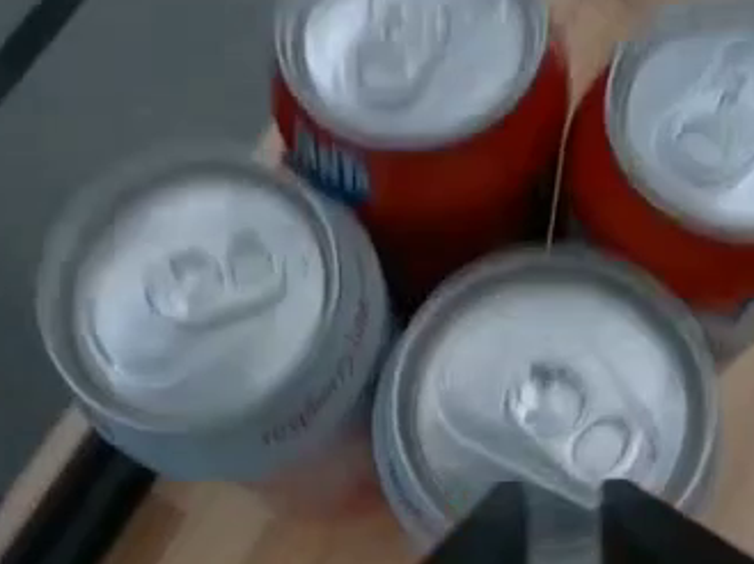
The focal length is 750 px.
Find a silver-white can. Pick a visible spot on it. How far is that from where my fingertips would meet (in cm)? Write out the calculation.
Where the fingertips would meet: at (555, 517), depth ≈ 11.0 cm
Silver-white can: at (214, 303), depth ≈ 12.6 cm
Forward = object depth − fingertip depth = 12.6 − 11.0 = 1.6 cm
Right of the fingertips ≈ -5.6 cm
Down from the fingertips ≈ -3.3 cm
Total distance = √(forward² + right² + down²) = √(1.6² + (-5.6)² + (-3.3)²) = 6.7 cm
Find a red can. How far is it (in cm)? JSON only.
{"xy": [723, 166], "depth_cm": 13.0}
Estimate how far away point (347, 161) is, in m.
0.14
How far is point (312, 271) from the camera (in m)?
0.13
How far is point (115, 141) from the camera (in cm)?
121.3
